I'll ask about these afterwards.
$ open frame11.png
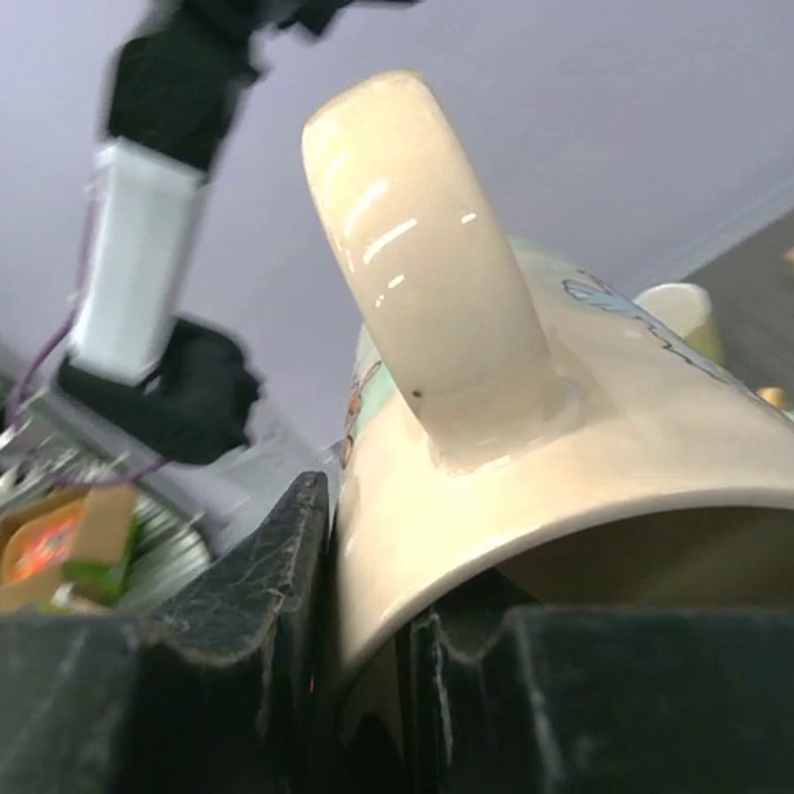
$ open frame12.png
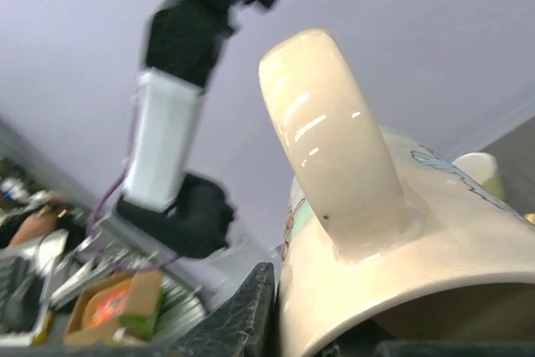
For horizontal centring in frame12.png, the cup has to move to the left.
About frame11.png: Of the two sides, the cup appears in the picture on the right.
